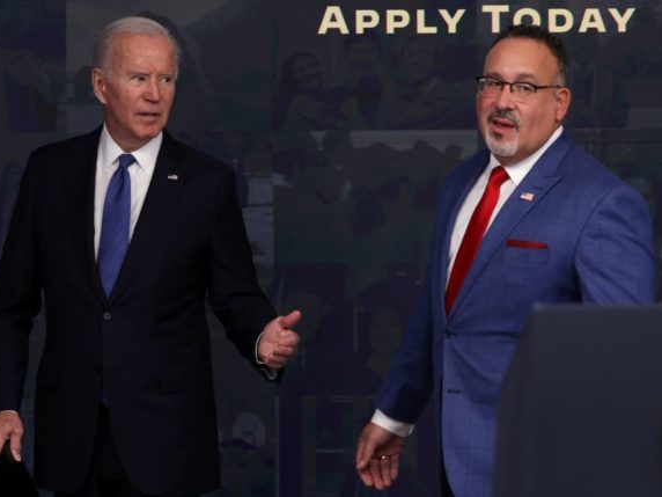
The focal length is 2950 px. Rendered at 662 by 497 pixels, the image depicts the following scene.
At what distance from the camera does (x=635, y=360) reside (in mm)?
4155

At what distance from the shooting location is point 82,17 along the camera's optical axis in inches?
395

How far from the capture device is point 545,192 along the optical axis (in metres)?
6.67

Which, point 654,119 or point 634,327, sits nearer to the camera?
point 634,327

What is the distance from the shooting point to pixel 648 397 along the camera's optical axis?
13.7ft

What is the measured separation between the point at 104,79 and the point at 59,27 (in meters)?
2.24

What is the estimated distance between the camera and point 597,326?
13.5 ft

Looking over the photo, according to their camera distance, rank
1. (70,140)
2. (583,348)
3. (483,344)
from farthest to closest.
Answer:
(70,140), (483,344), (583,348)

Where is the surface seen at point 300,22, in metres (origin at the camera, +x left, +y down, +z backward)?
(0.10, -0.76, -9.89)

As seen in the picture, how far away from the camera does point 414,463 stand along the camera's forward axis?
10050 mm

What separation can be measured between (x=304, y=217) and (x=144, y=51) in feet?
7.46

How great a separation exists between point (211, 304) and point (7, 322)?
537 millimetres

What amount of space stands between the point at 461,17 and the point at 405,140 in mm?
451

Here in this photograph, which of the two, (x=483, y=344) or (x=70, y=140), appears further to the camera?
(x=70, y=140)

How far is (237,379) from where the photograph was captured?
9.99 m

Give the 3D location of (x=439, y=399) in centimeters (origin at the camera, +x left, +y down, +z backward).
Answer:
(-25, 35, -690)

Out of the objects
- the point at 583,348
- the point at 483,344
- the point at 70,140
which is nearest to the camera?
the point at 583,348

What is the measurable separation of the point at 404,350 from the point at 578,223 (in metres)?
0.85

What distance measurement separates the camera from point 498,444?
14.9 feet

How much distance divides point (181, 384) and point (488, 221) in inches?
45.0

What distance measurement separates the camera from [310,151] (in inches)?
391

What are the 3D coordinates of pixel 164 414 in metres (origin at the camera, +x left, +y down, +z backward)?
(0.42, 0.42, -7.52)

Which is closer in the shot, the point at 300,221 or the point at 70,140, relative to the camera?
the point at 70,140
